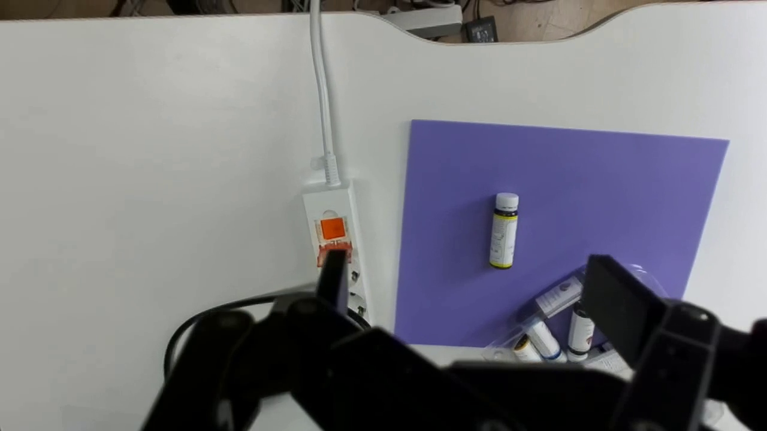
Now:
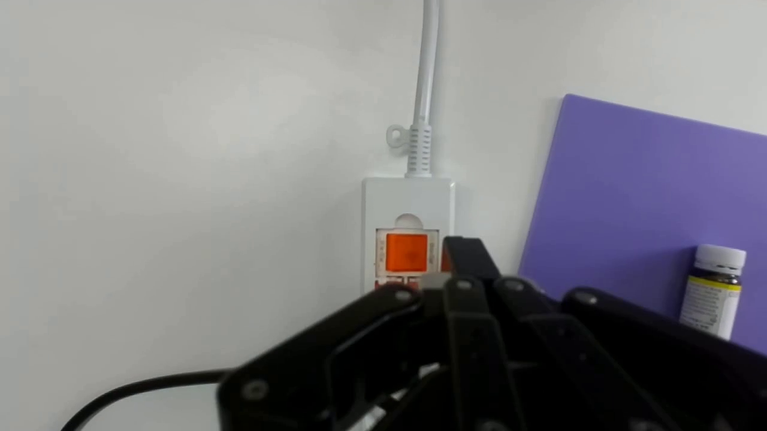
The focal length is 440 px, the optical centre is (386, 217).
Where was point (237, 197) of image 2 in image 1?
[232, 206]
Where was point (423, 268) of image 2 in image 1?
[343, 235]
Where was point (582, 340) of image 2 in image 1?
on the gripper
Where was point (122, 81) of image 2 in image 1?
[146, 150]
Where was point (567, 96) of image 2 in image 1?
[413, 120]
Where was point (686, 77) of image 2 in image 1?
[481, 99]
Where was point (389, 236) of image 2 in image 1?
[322, 221]
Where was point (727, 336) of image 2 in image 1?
[512, 244]
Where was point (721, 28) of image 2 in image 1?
[497, 67]
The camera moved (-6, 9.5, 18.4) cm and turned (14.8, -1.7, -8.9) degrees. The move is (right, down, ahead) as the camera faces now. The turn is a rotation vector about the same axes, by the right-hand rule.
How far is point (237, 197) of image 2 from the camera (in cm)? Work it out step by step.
Same point in image 1: (232, 206)
Lens distortion: small
With the camera's turn undone = (232, 206) rotated by (-14.8, 1.7, 8.9) degrees = (238, 297)
Shift in y = 297 - 197 = 100 px
Pixels from centre = 297 - 217 = 80 px
Depth = (focal length * move down - pixels from centre * move ahead) / shift = (440 * 9.5 - 80 * 18.4) / 100 = (4180 - 1472) / 100 = 2708 / 100 = 27.1 cm
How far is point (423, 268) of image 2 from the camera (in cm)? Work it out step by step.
Same point in image 1: (343, 235)
Lens distortion: small
With the camera's turn undone = (343, 235) rotated by (-14.8, 1.7, 8.9) degrees = (343, 346)
Shift in x = 343 - 423 = -80 px
Pixels from centre = 343 - 386 = -43 px
Depth = (focal length * move right - pixels from centre * move ahead) / shift = (440 * (-6) - (-43) * 18.4) / (-80) = (-2640 - (-791.2)) / (-80) = -1848.8 / (-80) = 23.1 cm
